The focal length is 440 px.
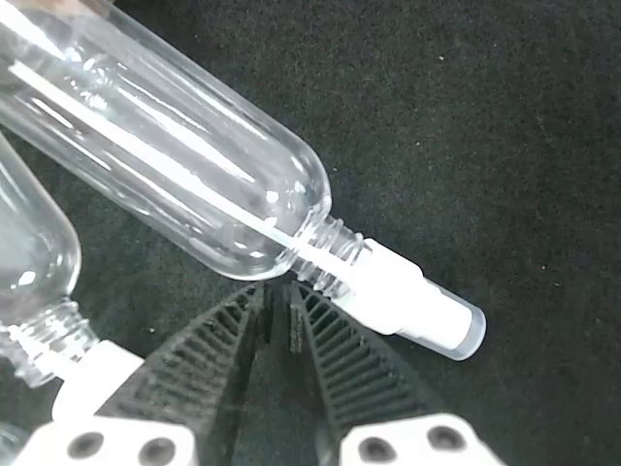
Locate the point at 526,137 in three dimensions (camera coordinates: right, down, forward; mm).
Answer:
(77, -31, 153)

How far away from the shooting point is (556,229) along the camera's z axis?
0.498 feet

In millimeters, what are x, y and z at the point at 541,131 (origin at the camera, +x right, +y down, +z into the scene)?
(82, -33, 153)

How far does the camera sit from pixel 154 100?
13.4 centimetres

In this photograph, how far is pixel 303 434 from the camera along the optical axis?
14.8 centimetres

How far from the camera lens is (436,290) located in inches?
5.60

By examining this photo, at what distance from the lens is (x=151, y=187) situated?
13.5 cm

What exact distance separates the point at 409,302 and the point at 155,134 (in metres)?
0.093

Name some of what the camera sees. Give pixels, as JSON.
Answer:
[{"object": "clear plastic bottle", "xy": [165, 165]}]

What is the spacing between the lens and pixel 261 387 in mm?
148

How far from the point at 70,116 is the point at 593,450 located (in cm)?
20.0

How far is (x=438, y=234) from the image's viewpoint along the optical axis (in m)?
0.150

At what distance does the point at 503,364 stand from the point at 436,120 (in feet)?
0.281

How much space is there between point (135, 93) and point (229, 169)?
36 mm

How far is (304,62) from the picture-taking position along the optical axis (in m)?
0.152
